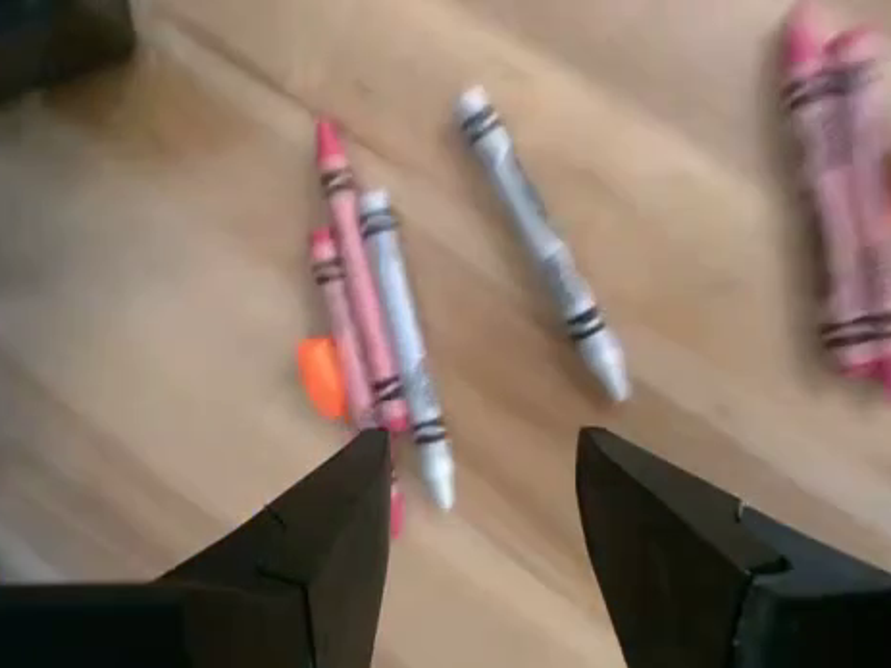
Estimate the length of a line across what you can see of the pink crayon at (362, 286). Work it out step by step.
Actual span ~ 9.4 cm
Endpoints: (322, 119), (397, 432)
Span in the image = sqrt((397 - 322)**2 + (432 - 119)**2) = 322 px
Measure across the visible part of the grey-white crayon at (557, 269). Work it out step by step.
Actual span ~ 9.5 cm
Endpoints: (464, 95), (625, 397)
Span in the image = sqrt((625 - 464)**2 + (397 - 95)**2) = 342 px
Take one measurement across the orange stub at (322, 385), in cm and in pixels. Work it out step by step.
Actual span ~ 2.5 cm
Endpoints: (312, 337), (330, 418)
Span in the image = sqrt((330 - 312)**2 + (418 - 337)**2) = 83 px
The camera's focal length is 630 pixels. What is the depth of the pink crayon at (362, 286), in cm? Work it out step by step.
Distance = focal length * actual span / span in the image = 630 * 9.4 / 322 = 18.4 cm
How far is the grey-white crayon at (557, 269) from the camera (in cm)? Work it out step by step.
Distance = focal length * actual span / span in the image = 630 * 9.5 / 342 = 17.5 cm
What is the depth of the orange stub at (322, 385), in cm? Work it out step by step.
Distance = focal length * actual span / span in the image = 630 * 2.5 / 83 = 19.0 cm
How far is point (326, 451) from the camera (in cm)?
19.2
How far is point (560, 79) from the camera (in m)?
0.171
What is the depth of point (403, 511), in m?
0.189
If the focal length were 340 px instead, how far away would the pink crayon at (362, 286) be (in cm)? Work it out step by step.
Distance = focal length * actual span / span in the image = 340 * 9.4 / 322 = 9.9 cm
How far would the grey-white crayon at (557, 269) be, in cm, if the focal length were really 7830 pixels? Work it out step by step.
Distance = focal length * actual span / span in the image = 7830 * 9.5 / 342 = 217.5 cm
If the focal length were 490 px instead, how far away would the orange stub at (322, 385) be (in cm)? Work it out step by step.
Distance = focal length * actual span / span in the image = 490 * 2.5 / 83 = 14.8 cm
